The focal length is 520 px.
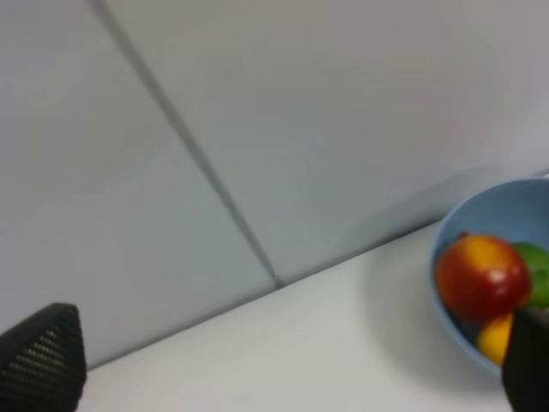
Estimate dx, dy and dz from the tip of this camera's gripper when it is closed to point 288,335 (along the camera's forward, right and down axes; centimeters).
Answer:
(40.4, 0.6, 9.7)

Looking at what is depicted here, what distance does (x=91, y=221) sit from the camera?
38.7 centimetres

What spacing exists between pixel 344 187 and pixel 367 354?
0.539ft

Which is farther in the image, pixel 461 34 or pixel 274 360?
pixel 274 360

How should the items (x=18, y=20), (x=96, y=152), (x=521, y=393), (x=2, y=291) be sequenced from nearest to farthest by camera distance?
(x=521, y=393) < (x=18, y=20) < (x=96, y=152) < (x=2, y=291)

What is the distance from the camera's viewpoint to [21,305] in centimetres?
44.7

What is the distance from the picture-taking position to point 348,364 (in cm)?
50.1

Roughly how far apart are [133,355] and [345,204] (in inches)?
10.83

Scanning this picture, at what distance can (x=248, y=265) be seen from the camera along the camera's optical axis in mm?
518

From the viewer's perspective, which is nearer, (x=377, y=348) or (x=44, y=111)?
(x=44, y=111)

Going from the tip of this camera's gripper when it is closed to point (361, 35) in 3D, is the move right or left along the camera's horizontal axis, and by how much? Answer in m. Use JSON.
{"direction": "right", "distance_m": 0.049}

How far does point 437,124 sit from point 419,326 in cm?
19.4

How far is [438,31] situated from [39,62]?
0.25 m

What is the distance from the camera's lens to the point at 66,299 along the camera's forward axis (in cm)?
46.3

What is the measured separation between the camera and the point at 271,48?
0.32 metres

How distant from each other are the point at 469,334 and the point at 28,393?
0.42 m

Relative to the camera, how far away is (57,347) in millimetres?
109

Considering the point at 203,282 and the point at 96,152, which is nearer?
the point at 96,152

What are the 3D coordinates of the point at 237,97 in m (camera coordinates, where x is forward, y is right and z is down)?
(0.339, -0.027, -0.073)

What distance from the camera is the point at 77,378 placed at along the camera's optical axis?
11.9cm

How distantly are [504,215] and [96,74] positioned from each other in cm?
40.6

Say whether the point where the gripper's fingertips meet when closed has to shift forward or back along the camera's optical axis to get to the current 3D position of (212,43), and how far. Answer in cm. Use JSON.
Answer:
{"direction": "forward", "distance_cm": 17.6}

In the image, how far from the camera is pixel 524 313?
0.12 metres

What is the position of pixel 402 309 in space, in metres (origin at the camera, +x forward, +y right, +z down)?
(0.516, 0.122, 0.099)

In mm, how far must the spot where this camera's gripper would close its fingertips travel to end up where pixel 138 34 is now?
214

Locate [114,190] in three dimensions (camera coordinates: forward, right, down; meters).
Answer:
(0.369, -0.116, -0.014)

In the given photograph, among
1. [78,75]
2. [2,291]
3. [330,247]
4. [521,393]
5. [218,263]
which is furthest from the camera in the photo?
[330,247]
